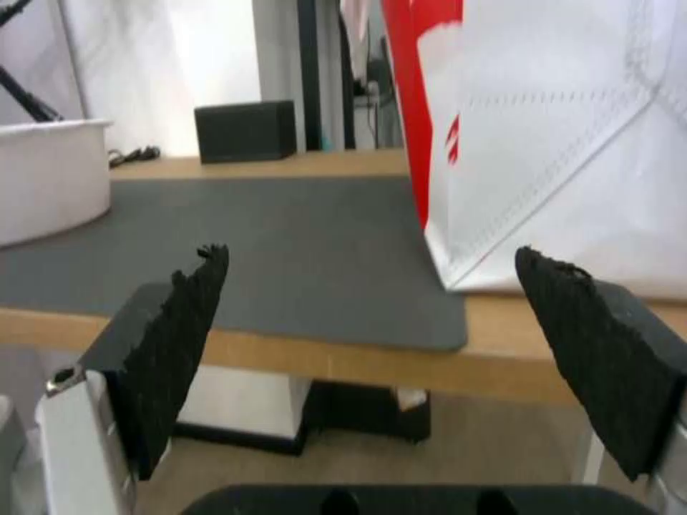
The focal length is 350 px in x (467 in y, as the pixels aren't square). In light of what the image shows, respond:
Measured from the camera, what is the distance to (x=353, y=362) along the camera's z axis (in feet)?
0.730

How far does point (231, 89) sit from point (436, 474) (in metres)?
1.082

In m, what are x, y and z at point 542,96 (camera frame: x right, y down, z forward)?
(0.117, -0.072, 0.206)

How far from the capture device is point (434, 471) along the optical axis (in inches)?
45.70

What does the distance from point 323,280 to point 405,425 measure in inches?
41.23

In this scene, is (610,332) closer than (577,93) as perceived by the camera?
Yes

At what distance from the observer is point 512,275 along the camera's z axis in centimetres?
23.3

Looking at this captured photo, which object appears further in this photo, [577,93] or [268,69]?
[268,69]

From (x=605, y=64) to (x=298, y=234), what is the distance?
0.289m

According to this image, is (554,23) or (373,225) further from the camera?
(373,225)

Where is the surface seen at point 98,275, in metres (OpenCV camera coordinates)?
(-0.246, 0.013, 0.342)

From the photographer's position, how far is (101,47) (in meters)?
0.925

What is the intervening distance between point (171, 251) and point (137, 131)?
0.761 metres

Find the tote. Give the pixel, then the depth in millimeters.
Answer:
[558,136], 208 millimeters

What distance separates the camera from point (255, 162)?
0.789 m

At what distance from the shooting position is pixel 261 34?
0.875m

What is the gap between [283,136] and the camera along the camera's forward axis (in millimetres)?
795

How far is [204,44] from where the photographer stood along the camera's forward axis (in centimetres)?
86.8
